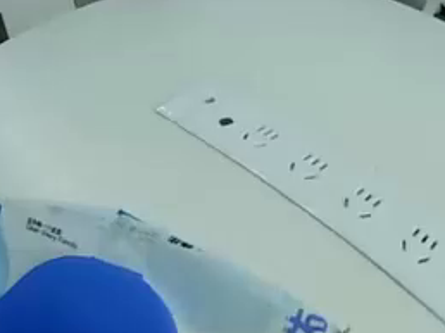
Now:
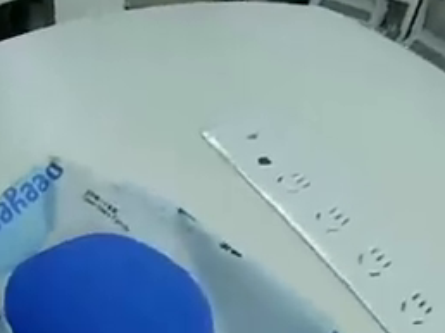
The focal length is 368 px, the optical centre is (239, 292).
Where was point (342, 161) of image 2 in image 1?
[310, 106]
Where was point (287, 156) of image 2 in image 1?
[249, 112]
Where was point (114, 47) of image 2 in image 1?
[61, 50]
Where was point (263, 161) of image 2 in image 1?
[224, 122]
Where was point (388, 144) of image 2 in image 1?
[358, 80]
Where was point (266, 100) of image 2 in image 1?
[221, 64]
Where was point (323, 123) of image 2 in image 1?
[284, 73]
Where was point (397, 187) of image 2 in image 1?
[375, 121]
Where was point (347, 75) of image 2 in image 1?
[304, 23]
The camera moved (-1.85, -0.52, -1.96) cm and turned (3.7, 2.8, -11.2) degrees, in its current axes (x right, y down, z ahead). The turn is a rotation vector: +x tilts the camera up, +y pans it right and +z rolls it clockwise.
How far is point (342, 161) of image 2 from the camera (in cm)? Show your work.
In image 1: (310, 106)
Lens distortion: too large to triangulate
Depth by eye ~ 29.1 cm
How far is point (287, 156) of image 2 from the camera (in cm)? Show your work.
In image 1: (249, 112)
Lens distortion: too large to triangulate
Depth by eye ~ 28.0 cm
